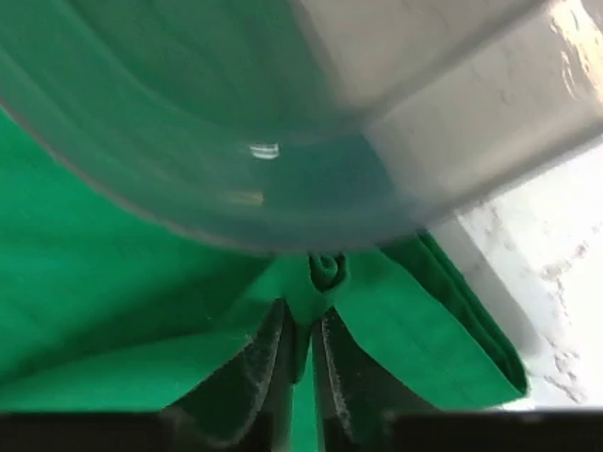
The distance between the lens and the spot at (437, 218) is 0.17 meters.
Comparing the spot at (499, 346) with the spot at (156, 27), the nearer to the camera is the spot at (156, 27).
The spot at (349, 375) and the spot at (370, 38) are 0.09 meters apart.
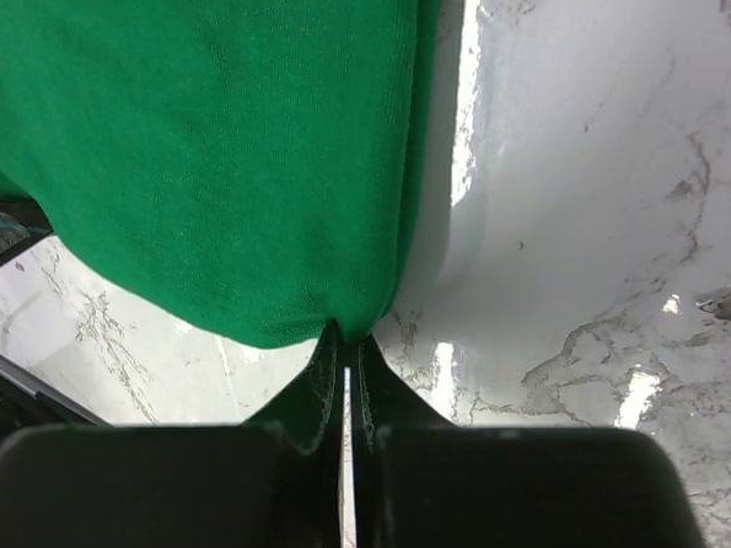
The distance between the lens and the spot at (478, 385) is 0.14 meters.
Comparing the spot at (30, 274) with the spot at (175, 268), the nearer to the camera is the spot at (175, 268).
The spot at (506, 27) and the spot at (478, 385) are 0.09 meters apart.
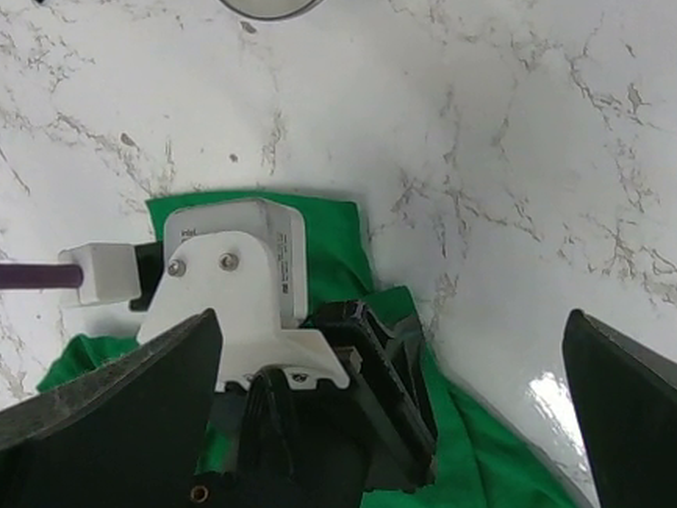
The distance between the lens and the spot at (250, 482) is 0.15 meters.
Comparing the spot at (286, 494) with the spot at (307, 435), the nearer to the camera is the spot at (286, 494).
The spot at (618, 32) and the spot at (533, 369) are 0.17 meters apart.
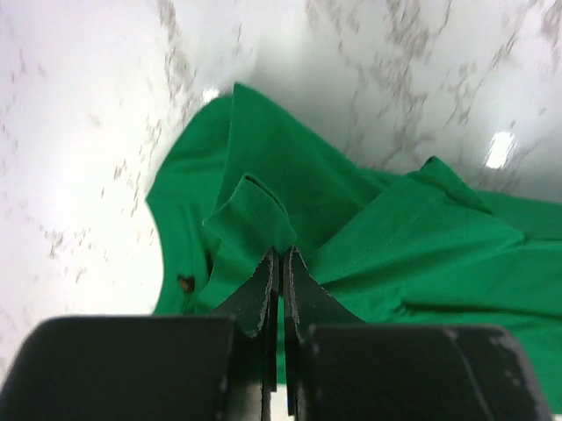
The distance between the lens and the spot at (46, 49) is 0.23 meters.
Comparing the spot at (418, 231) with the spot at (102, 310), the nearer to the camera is the spot at (418, 231).
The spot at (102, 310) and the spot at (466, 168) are 0.34 meters apart.
